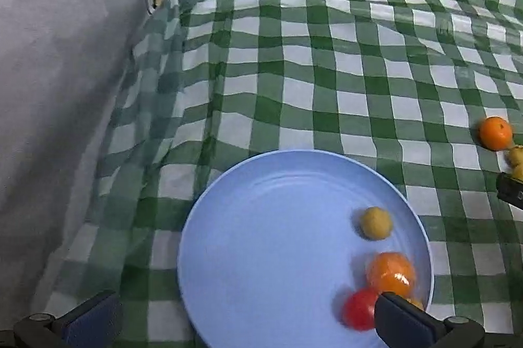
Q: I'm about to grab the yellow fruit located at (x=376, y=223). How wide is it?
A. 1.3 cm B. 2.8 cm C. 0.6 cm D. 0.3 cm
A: B
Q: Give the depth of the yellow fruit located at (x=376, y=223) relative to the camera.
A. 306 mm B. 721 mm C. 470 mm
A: A
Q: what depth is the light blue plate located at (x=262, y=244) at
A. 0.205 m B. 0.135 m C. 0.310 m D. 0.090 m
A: C
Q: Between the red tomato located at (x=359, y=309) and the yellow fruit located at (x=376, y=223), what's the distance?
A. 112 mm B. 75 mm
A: B
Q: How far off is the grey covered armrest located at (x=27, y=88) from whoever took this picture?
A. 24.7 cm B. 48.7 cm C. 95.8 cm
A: A
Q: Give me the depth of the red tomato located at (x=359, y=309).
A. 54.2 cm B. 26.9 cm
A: B
